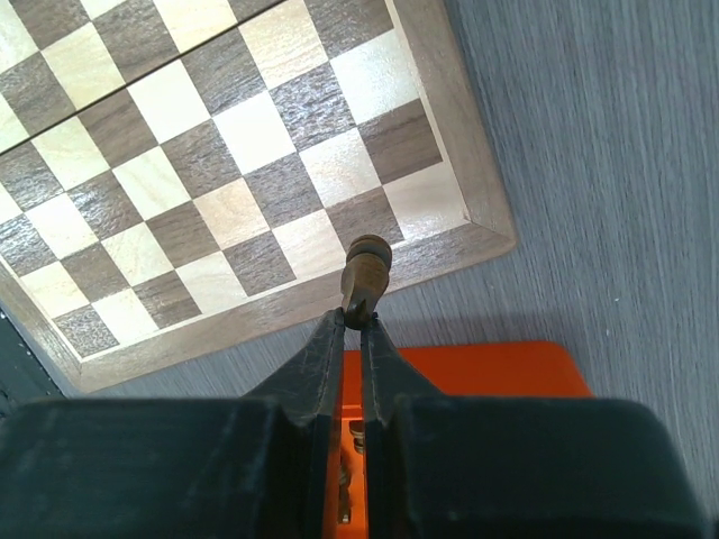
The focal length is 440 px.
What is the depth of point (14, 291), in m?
0.255
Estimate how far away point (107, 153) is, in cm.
21.5
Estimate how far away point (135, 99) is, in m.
0.204
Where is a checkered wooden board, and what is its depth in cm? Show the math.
Pixel: (218, 184)
Opposite edges: (171, 63), (258, 297)
Size in the image = sqrt((258 - 171)^2 + (297 - 63)^2) = 250 px
Real size: about 12.1 cm
Depth = focal length * real size / size in the image = 440 * 12.1 / 250 = 21.3 cm
